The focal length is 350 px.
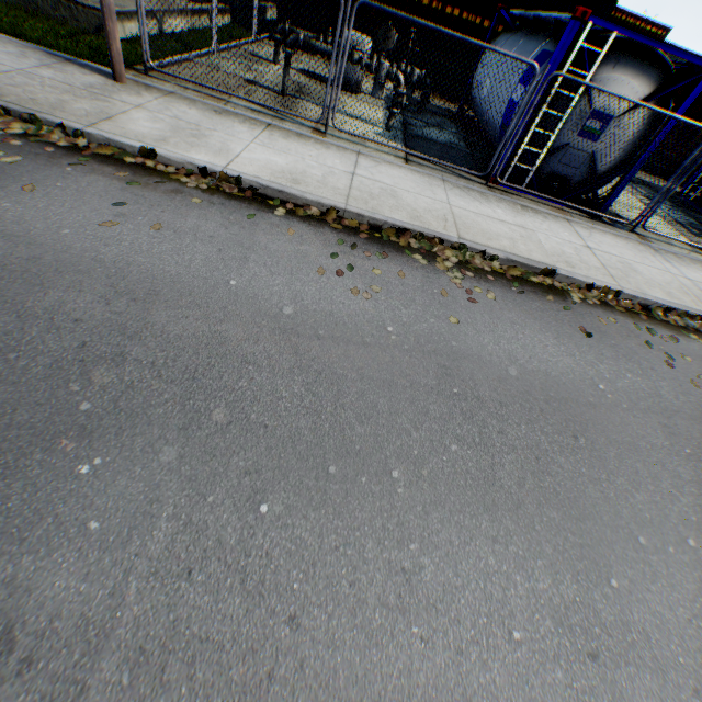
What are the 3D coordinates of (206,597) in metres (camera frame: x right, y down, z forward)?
(-0.80, 1.36, 1.94)

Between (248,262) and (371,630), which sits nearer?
(371,630)

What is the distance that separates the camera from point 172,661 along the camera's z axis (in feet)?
5.71

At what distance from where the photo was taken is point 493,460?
121 inches

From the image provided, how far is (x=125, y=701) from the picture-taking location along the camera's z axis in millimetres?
1614

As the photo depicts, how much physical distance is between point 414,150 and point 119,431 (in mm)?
8660

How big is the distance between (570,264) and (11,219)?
7.68 meters

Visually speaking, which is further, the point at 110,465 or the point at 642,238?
the point at 642,238

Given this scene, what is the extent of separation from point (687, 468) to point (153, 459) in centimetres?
499

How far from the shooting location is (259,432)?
269 cm

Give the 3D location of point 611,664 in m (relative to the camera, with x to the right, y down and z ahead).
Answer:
(1.65, 1.99, 2.23)

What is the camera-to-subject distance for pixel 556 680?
209 cm

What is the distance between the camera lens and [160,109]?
612 centimetres

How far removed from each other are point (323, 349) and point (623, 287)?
561 cm

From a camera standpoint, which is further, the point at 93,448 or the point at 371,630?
the point at 93,448

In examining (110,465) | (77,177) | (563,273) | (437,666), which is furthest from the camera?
(563,273)

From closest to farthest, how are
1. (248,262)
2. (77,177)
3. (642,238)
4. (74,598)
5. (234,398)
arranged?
(74,598) → (234,398) → (248,262) → (77,177) → (642,238)

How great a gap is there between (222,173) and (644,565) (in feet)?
21.1

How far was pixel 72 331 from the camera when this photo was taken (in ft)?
9.43

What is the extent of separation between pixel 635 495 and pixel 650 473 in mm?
435

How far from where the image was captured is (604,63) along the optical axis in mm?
6723

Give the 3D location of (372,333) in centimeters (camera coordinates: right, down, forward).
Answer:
(23, -18, 381)

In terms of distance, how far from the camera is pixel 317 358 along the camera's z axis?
3.36m
